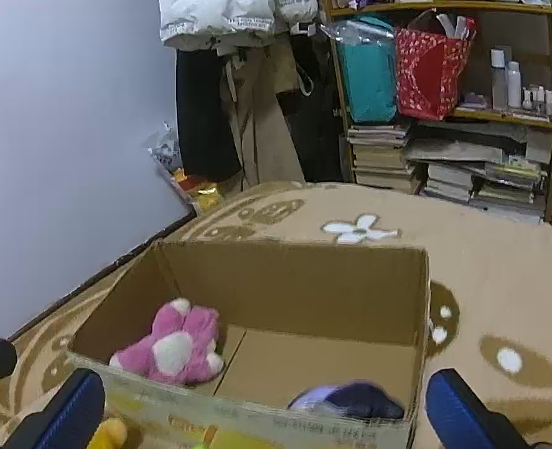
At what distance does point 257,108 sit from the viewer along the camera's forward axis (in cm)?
121.9

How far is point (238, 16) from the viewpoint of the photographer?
86.9 centimetres

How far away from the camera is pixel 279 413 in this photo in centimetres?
17.9

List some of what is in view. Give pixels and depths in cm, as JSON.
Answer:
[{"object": "purple plush toy", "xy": [345, 400], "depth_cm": 19.1}]

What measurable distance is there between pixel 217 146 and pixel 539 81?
1.083m

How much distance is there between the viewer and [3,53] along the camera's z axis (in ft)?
2.860

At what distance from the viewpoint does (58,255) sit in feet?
3.753

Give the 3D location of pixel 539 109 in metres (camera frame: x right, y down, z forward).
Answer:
(0.766, -0.355, 0.896)

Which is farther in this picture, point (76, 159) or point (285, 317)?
point (76, 159)

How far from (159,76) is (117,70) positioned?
6.56 inches

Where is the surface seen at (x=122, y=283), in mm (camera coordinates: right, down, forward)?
(-130, 48, 307)

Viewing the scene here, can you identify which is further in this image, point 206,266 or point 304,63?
point 304,63

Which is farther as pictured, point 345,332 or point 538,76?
point 538,76

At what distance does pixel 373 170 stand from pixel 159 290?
999mm

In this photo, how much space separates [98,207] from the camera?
1230 millimetres

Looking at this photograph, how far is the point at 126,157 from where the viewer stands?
1272mm

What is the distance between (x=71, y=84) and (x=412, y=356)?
1234 mm

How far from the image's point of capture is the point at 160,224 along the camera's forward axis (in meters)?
1.435
